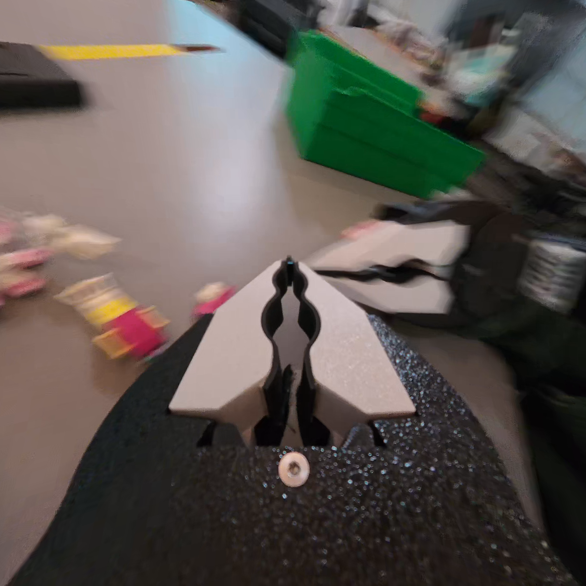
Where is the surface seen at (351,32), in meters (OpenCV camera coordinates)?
(0.372, -1.653, 1.620)

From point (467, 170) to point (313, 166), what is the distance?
25.8 cm

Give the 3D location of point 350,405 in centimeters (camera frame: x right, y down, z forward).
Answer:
(1.5, 2.8, 6.5)

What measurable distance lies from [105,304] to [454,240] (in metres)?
0.22

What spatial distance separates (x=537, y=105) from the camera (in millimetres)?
4434

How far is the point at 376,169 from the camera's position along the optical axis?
0.40 m

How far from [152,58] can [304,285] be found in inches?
17.27

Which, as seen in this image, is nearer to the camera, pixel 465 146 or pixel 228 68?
pixel 465 146

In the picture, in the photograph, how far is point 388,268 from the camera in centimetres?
19.0

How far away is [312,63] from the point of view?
13.60 inches

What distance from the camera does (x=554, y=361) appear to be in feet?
0.85

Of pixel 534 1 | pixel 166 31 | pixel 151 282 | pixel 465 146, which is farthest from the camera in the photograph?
pixel 534 1

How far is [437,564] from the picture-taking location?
0.04 metres

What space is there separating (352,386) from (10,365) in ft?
0.54

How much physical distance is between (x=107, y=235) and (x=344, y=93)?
0.29 metres

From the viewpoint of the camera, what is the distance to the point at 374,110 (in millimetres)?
318

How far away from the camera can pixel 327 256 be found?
6.16 inches

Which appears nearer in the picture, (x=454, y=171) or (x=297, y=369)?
(x=297, y=369)

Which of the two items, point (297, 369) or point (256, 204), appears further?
point (256, 204)

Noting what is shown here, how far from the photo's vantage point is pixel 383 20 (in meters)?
2.55

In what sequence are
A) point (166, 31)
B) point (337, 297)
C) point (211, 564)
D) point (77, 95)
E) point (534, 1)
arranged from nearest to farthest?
point (211, 564)
point (337, 297)
point (77, 95)
point (166, 31)
point (534, 1)

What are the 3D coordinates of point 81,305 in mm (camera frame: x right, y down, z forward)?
(-127, 7, 153)

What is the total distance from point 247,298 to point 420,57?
10.315 ft
